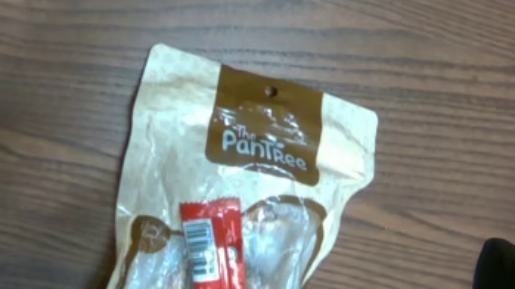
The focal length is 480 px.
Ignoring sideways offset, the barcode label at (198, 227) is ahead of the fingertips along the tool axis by 13.4 cm.
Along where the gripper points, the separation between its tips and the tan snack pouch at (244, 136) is 16.8 cm.
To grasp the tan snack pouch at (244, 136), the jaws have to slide right.
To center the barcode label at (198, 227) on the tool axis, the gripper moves 0.8 cm left and 10.9 cm down.
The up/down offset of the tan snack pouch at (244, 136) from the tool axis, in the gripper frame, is 7.0 cm down.
